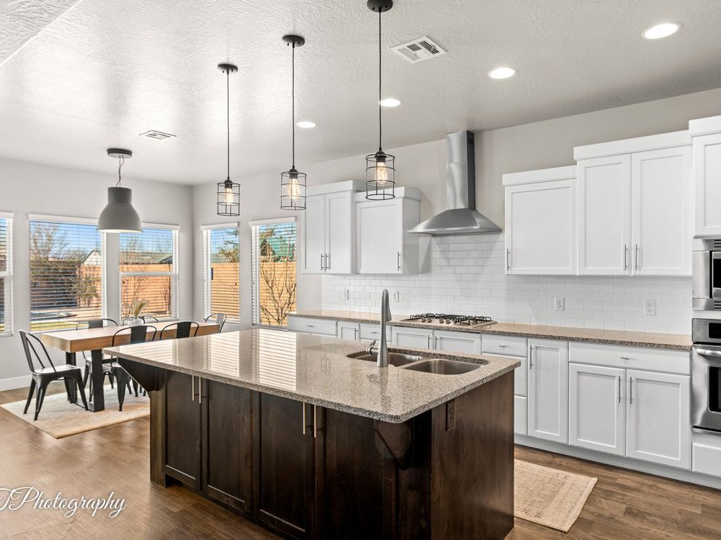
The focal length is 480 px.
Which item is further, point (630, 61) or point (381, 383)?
point (630, 61)

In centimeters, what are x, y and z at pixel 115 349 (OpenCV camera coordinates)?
(-159, 52, 313)

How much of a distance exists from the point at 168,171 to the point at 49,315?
240cm

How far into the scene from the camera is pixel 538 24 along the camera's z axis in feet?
8.50

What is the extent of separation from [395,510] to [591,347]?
2.17m

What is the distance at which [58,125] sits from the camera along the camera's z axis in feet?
14.5

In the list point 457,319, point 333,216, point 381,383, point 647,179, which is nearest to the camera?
point 381,383

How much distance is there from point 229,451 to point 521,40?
9.61ft

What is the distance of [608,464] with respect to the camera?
11.6 ft

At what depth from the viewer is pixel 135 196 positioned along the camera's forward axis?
706cm

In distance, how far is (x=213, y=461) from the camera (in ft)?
9.33

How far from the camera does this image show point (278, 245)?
6670 mm

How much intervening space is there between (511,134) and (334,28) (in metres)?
2.46

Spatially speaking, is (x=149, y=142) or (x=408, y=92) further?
(x=149, y=142)

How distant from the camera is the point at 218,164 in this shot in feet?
20.3

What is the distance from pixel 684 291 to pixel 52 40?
15.2ft

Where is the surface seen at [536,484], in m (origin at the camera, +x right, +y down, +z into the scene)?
(1.20, 1.46, 3.22)

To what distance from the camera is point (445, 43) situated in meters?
2.83

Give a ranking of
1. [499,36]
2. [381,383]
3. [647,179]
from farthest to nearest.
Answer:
[647,179] → [499,36] → [381,383]

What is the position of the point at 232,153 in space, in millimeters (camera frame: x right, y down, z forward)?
(-1484, -1348, 5548)

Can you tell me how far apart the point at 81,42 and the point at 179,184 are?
4.97 metres

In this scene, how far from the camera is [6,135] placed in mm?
4774

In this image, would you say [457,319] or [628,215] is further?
[457,319]
